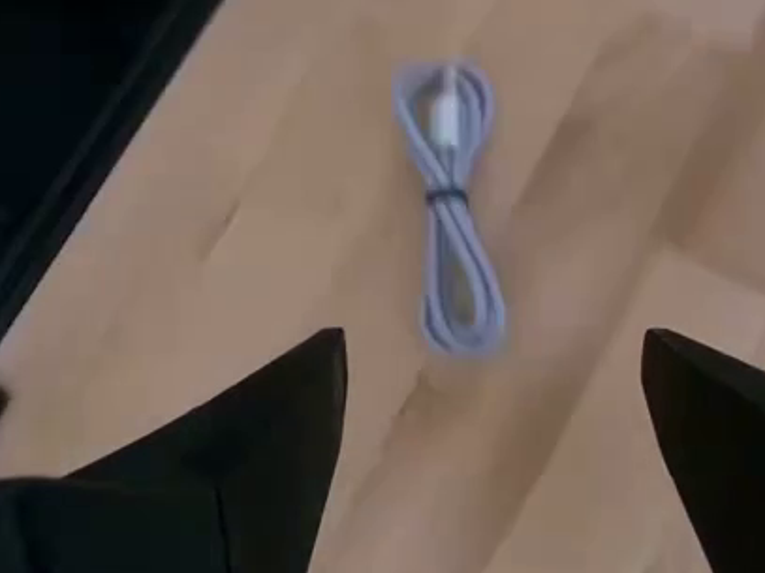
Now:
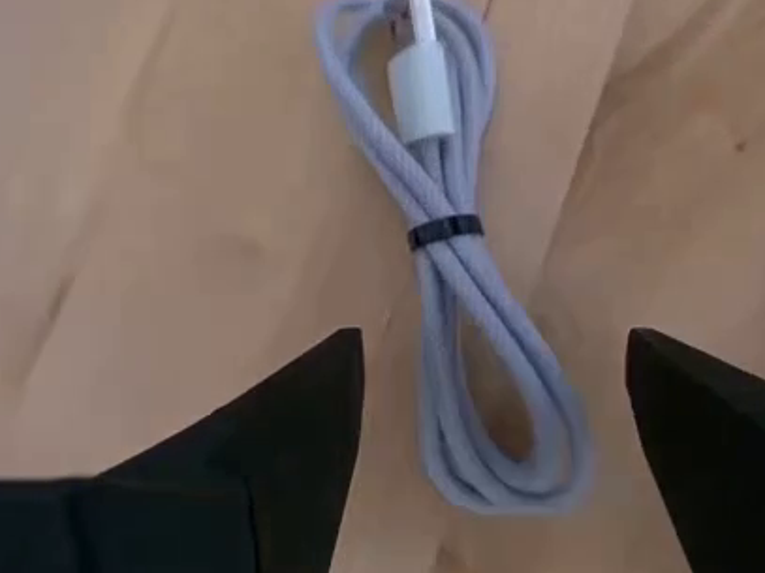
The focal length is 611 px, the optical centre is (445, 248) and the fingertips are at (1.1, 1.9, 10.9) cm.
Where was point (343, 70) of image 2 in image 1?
[404, 106]
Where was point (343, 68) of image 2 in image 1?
[405, 105]
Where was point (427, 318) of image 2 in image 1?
[430, 242]
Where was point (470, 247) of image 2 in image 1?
[459, 210]
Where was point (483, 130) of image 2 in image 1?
[479, 144]
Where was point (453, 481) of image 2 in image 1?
[432, 336]
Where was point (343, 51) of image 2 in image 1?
[407, 95]
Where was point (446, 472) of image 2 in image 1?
[428, 330]
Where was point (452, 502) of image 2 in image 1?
[429, 346]
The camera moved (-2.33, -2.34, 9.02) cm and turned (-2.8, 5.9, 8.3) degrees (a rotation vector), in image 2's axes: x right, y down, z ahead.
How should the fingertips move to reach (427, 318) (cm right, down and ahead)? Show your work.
Same point in image 1: (430, 242)
Lens distortion: small
Without the rotation = (430, 242) rotated by (2.8, -5.9, -8.3) degrees = (364, 219)
Shift in y = 219 − 318 = -99 px
Pixels from centre = 219 − 248 = -29 px
Depth = (focal length × move down − pixels from centre × move ahead) ÷ shift = (611 × (-2.34) − (-29) × 9.02) ÷ (-99) = (-1429.74 − (-261.58)) ÷ (-99) = -1168.16 ÷ (-99) = 11.8 cm
Right of the camera = (x − centre x) × depth ÷ focal length = (427 − 445) × 11.8 ÷ 611 = -0.3 cm
Down from the camera = (y − centre y) × depth ÷ focal length = (318 − 248) × 11.8 ÷ 611 = 1.4 cm
From the fingertips = (right, down, depth) − fingertips = (-0.3, 1.4, 11.8) − (1.1, 1.9, 10.9) = (-1.4, -0.5, 0.9) cm
Between the fingers? maybe
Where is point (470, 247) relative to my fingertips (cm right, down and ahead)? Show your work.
Same point in image 1: (459, 210)
Lens distortion: small
Without the rotation = (459, 210) rotated by (2.8, -5.9, -8.3) degrees = (388, 183)
Shift in x = 388 − 470 = -82 px
Pixels from centre = 388 − 445 = -57 px
Depth = (focal length × move right − pixels from centre × move ahead) ÷ shift = (611 × (-2.33) − (-57) × 9.02) ÷ (-82) = (-1423.63 − (-514.14)) ÷ (-82) = -909.49 ÷ (-82) = 11.1 cm
Right of the camera = (x − centre x) × depth ÷ focal length = (470 − 445) × 11.1 ÷ 611 = 0.5 cm
Down from the camera = (y − centre y) × depth ÷ focal length = (247 − 248) × 11.1 ÷ 611 = 0.0 cm
From the fingertips = (right, down, depth) − fingertips = (0.5, 0.0, 11.1) − (1.1, 1.9, 10.9) = (-0.6, -1.9, 0.2) cm
Between the fingers? maybe
